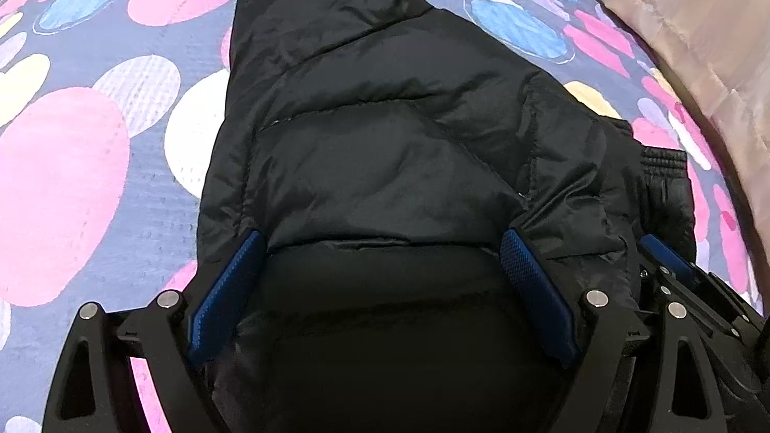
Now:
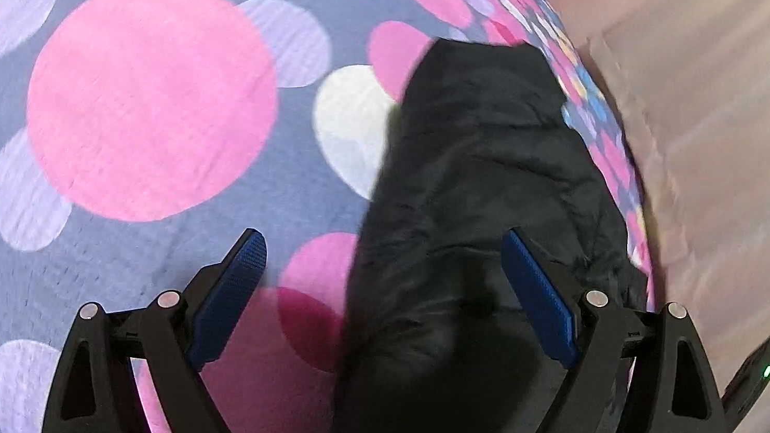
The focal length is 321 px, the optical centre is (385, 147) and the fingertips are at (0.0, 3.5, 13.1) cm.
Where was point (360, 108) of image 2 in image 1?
[214, 116]
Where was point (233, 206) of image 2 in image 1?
[101, 265]
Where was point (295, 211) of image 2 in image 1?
[152, 250]
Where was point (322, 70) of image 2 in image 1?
[172, 100]
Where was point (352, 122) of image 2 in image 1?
[204, 134]
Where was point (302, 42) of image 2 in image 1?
[151, 85]
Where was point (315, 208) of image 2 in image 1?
[172, 239]
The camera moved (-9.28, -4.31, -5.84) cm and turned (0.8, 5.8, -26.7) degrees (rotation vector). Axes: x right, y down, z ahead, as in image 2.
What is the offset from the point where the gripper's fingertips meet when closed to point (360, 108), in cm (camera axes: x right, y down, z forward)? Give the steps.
In image 1: (214, 116)
Lens distortion: too large to triangulate
Depth by eye ≈ 23.8 cm
Right of the camera = (x − centre x) × depth ÷ focal length = (360 − 385) × 23.8 ÷ 321 = -1.9 cm
Down from the camera = (y − centre y) × depth ÷ focal length = (108 − 147) × 23.8 ÷ 321 = -2.9 cm
Offset = (right, down, depth) − fingertips = (-1.9, -2.9, 23.8) − (0.0, 3.5, 13.1) = (-1.9, -6.4, 10.7) cm
Would the fingertips close on that exact spot? no
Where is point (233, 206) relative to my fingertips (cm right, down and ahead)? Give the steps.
In image 1: (101, 265)
Lens distortion: too large to triangulate
Depth by eye ≈ 15.1 cm
Right of the camera ≈ -7.9 cm
Down from the camera ≈ 3.1 cm
Offset = (right, down, depth) − fingertips = (-7.9, 3.1, 15.1) − (0.0, 3.5, 13.1) = (-7.9, -0.4, 2.0) cm
Would the fingertips close on that exact spot? no
